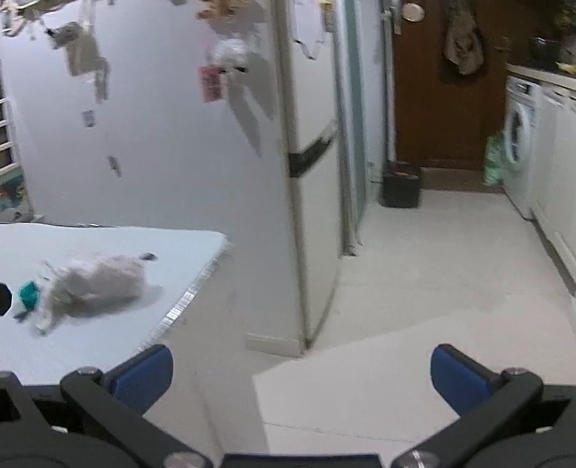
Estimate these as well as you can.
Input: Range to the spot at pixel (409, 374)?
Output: 48.1 inches
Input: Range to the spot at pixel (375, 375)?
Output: 48.7 inches
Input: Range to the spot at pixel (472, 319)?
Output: 56.3 inches
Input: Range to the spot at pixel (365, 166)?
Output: 90.5 inches
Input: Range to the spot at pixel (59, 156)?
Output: 50.8 inches
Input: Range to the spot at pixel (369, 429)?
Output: 41.2 inches
